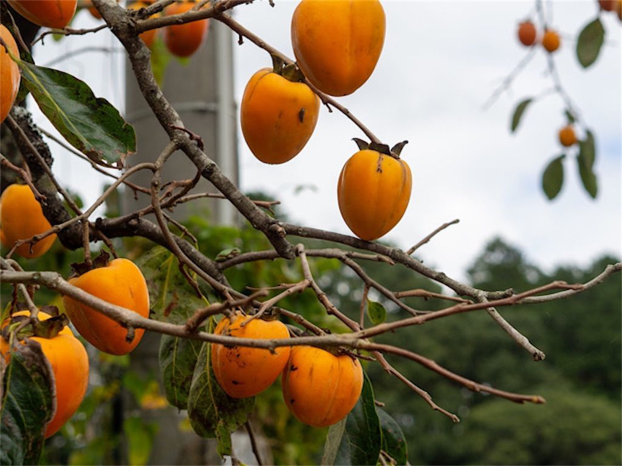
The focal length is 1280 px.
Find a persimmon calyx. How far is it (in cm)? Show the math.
Location: (381, 147)
Endpoints: (352, 139), (401, 150)
Span in the image = √((401 − 352)² + (150 − 139)²) = 50 px
Actual span ≈ 4.0 cm
Depth = focal length × actual span / span in the image = 1280 × 4.0 / 50 = 102.4 cm
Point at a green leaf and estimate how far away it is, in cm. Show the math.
Location: (80, 114)
Endpoints: (19, 61), (126, 156)
Span in the image = √((126 − 19)² + (156 − 61)²) = 143 px
Actual span ≈ 10.7 cm
Depth = focal length × actual span / span in the image = 1280 × 10.7 / 143 = 95.8 cm
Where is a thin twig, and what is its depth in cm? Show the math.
Location: (431, 236)
Endpoints: (406, 253), (458, 218)
Span in the image = √((458 − 406)² + (253 − 218)²) = 63 px
Actual span ≈ 5.1 cm
Depth = focal length × actual span / span in the image = 1280 × 5.1 / 63 = 103.6 cm
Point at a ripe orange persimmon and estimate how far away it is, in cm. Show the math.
Location: (277, 116)
Endpoints: (271, 69), (279, 162)
Span in the image = √((279 − 271)² + (162 − 69)²) = 93 px
Actual span ≈ 7.3 cm
Depth = focal length × actual span / span in the image = 1280 × 7.3 / 93 = 100.5 cm
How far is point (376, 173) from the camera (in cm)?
99.7
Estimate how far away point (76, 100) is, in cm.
96.6
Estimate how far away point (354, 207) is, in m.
0.999
